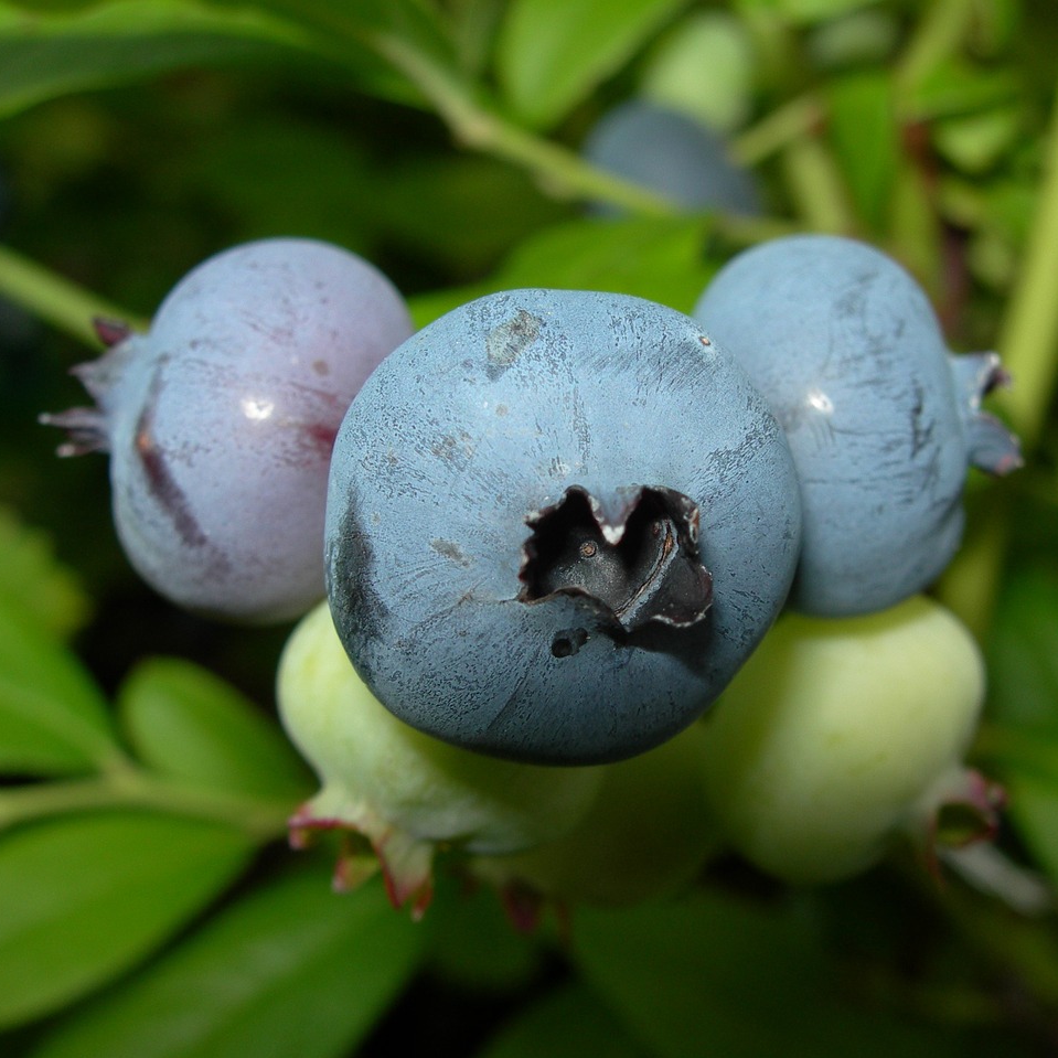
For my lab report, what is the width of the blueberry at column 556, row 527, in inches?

0.5 inches

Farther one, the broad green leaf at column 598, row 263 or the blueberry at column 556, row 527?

the broad green leaf

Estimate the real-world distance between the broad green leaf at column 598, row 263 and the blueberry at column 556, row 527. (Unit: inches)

1.2 inches

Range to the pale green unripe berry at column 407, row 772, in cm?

5.9 centimetres

